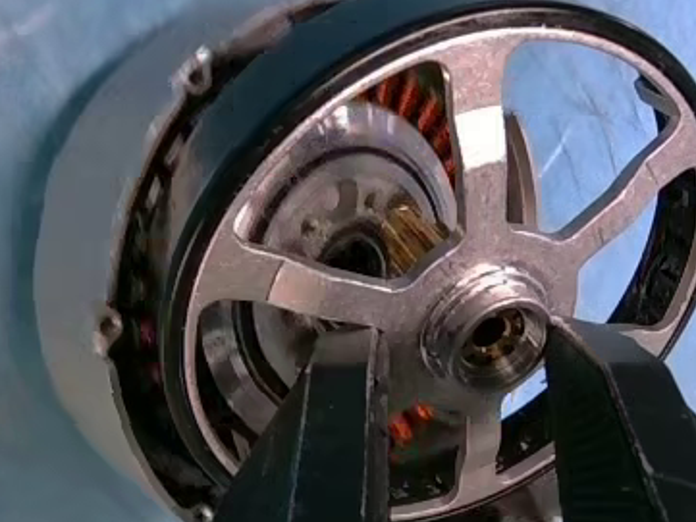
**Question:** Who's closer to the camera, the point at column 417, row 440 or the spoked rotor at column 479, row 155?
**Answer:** the spoked rotor at column 479, row 155

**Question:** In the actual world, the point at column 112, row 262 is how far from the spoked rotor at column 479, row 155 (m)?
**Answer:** 0.05 m

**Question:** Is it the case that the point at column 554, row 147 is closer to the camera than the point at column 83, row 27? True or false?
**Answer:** false

